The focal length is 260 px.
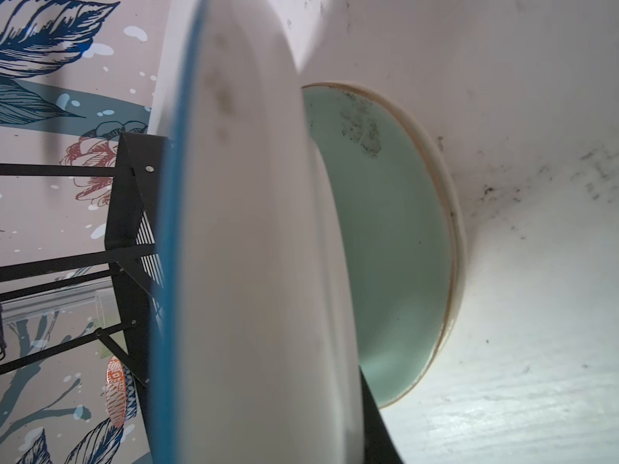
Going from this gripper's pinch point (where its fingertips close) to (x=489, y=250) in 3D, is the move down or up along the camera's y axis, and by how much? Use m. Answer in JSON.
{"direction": "up", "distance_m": 0.040}

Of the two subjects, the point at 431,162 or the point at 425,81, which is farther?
the point at 425,81

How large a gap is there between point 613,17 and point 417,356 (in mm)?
153

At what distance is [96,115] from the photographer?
47.2 cm

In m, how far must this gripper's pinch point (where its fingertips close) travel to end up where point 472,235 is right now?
0.099

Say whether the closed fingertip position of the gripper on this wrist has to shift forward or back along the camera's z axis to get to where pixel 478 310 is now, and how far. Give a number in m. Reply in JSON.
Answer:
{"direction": "forward", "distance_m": 0.039}

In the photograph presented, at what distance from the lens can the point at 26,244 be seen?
2.055ft

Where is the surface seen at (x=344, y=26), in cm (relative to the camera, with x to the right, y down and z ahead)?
(2.4, -12.8, 17.1)

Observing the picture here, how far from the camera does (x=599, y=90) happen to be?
0.303ft

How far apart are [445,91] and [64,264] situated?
318mm

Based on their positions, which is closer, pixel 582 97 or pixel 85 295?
pixel 582 97

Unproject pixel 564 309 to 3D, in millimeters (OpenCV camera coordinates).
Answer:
(114, 32, 108)

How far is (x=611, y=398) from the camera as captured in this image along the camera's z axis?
0.331ft

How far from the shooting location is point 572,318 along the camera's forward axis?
106 millimetres

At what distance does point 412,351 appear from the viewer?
13.6 cm

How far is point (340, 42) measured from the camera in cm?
17.4

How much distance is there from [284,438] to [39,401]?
970 millimetres

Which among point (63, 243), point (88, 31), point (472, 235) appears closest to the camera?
point (472, 235)

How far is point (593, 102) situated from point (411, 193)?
0.075 metres

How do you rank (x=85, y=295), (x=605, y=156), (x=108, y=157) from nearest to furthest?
1. (x=605, y=156)
2. (x=108, y=157)
3. (x=85, y=295)

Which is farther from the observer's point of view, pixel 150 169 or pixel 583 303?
pixel 150 169

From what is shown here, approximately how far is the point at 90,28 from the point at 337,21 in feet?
1.320

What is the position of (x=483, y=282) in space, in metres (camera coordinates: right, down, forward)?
(0.091, 0.024, 0.130)

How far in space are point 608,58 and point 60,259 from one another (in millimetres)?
370

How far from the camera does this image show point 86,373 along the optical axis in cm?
76.2

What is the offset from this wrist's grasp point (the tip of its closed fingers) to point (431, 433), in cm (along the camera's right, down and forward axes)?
(7.3, 7.2, 6.8)

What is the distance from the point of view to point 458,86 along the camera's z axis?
126 millimetres
